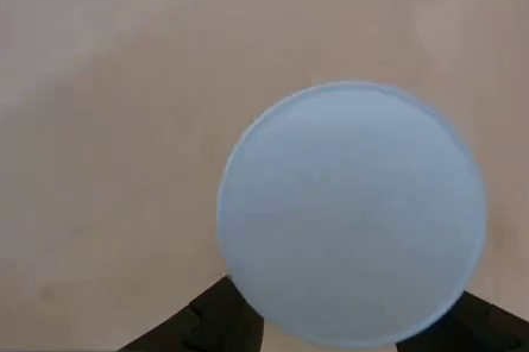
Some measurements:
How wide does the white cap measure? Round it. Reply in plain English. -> Something like 2 inches.
